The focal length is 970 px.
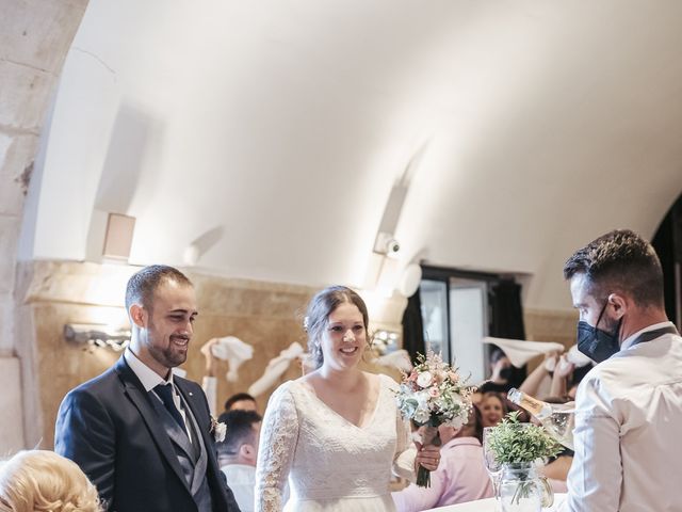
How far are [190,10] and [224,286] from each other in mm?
1941

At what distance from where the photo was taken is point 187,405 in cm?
312

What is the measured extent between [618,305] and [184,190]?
3755 mm

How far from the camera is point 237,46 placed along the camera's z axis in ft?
18.5

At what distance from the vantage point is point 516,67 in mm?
7227

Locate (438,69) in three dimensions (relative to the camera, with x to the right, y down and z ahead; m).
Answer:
(0.68, -1.30, 6.75)

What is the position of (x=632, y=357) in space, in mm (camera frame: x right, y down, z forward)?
(763, 266, 2529)

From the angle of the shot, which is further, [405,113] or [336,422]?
[405,113]

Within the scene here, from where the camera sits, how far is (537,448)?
3086 mm

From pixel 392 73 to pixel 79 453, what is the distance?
170 inches

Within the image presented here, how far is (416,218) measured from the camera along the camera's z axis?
7.67 m

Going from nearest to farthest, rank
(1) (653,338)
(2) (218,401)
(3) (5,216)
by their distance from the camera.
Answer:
(1) (653,338) → (3) (5,216) → (2) (218,401)

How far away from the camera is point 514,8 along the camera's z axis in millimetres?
6582

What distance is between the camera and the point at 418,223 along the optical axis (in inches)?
304

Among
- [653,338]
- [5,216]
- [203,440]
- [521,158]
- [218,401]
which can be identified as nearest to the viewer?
[653,338]

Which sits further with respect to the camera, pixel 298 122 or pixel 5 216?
pixel 298 122

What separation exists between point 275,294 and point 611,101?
352 centimetres

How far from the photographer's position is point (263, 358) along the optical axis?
6664 mm

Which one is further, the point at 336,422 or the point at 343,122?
the point at 343,122

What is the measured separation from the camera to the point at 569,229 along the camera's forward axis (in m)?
9.26

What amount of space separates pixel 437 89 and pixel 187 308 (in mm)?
4269

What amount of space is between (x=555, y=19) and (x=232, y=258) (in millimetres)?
2874

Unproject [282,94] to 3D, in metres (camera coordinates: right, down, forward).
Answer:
(-0.37, -1.02, 6.12)
